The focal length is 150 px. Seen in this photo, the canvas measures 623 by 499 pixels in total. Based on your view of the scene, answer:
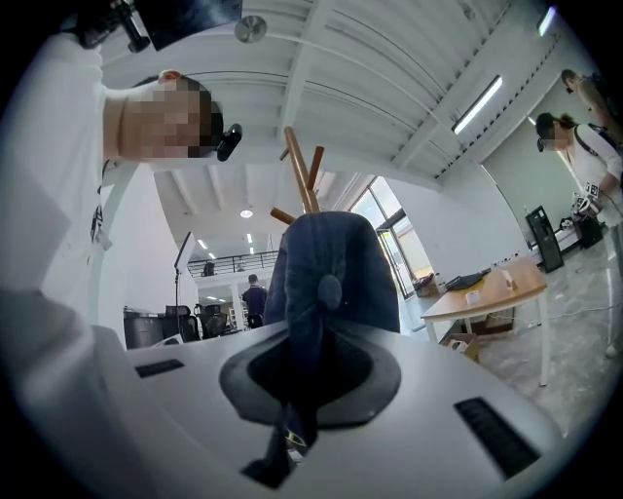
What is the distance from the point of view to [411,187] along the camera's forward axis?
140.66 inches

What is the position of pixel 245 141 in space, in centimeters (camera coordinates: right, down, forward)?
(-70.7, -111.3, 129.5)

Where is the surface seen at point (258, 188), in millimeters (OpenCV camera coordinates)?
(-2151, -2312, 5470)

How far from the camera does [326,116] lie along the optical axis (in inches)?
54.22

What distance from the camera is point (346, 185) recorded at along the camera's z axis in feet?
18.487

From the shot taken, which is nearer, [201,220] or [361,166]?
[361,166]

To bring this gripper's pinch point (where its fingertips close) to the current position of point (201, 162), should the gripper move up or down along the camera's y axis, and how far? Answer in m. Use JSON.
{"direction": "up", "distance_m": 0.979}

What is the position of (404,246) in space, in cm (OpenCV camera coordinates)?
(306.0, -1.5, 443.9)

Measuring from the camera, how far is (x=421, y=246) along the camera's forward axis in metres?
3.818

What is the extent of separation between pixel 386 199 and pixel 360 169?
3.460 meters

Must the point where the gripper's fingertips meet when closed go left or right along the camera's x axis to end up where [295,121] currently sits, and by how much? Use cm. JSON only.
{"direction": "left", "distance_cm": 18.4}

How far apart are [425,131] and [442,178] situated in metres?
1.908

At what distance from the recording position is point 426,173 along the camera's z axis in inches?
104.10

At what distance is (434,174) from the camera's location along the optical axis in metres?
2.685

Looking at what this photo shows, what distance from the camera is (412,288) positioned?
4.059 metres

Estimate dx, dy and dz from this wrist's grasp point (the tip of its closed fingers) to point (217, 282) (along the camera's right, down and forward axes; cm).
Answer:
(-398.2, 144.6, 539.2)

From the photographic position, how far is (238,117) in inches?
45.29

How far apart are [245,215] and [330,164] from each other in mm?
5824

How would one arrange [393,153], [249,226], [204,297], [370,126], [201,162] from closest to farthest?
1. [201,162]
2. [370,126]
3. [393,153]
4. [204,297]
5. [249,226]

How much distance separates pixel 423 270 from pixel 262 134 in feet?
16.537

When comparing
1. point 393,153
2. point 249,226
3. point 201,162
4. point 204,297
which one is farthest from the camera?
point 249,226

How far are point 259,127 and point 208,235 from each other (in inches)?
236.47

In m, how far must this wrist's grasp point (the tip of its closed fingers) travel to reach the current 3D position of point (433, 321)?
1.484

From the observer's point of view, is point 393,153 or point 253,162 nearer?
point 253,162

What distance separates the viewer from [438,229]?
3060mm

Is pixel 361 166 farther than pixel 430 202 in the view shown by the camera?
No

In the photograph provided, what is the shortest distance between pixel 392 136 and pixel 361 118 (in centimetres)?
66.5
